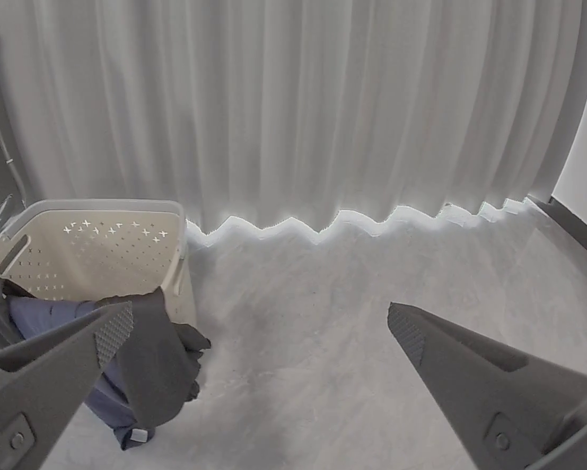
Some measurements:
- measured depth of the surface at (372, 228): 106.3 centimeters
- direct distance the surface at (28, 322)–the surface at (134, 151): 58.0 centimeters
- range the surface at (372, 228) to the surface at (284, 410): 70.7 centimeters
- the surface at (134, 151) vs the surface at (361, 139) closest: The surface at (134, 151)
